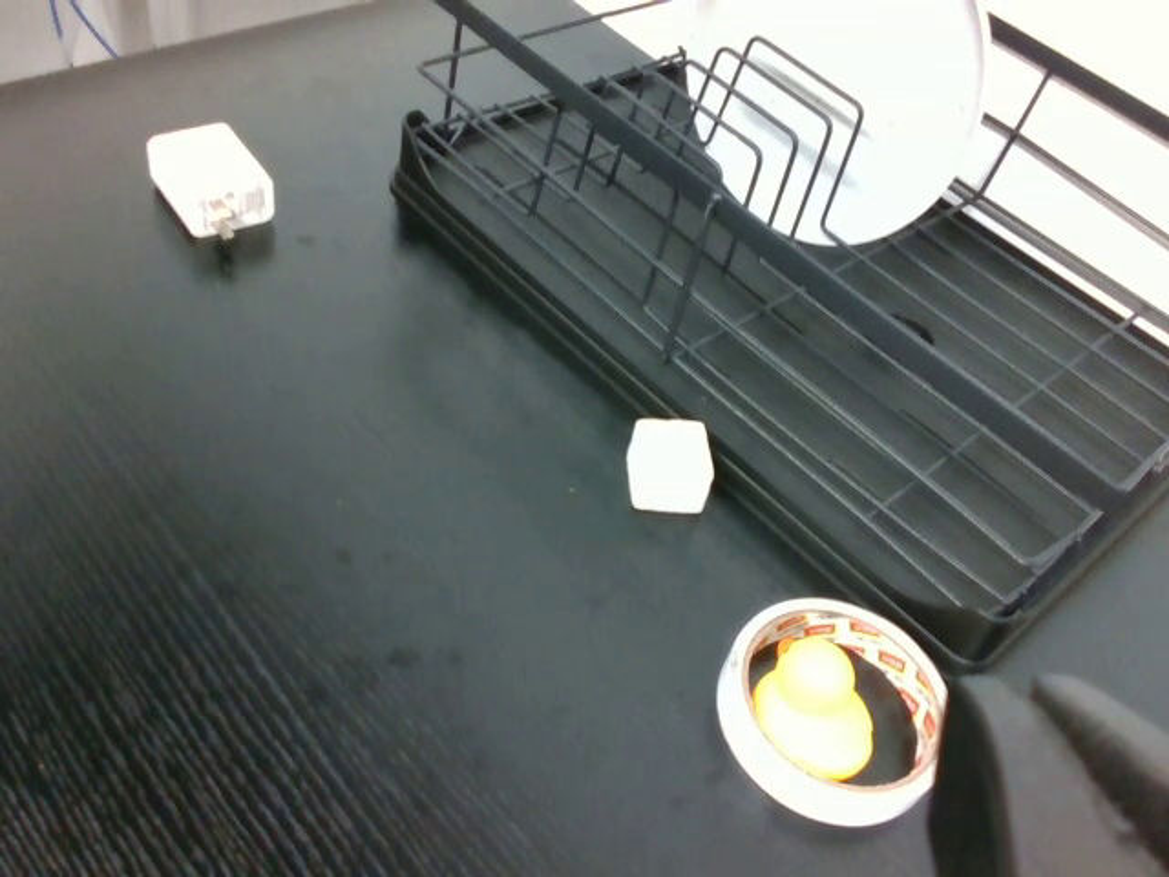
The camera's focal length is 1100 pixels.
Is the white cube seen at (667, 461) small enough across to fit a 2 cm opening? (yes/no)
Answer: No.
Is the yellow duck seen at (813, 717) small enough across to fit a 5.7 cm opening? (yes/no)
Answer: Yes.
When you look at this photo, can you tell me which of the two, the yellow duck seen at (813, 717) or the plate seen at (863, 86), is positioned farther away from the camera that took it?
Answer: The plate.
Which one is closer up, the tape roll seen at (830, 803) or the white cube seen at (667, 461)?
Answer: The tape roll.
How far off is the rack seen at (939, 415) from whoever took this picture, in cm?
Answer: 60.7 cm.
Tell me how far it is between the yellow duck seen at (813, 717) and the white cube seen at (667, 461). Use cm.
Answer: 13.7 cm.
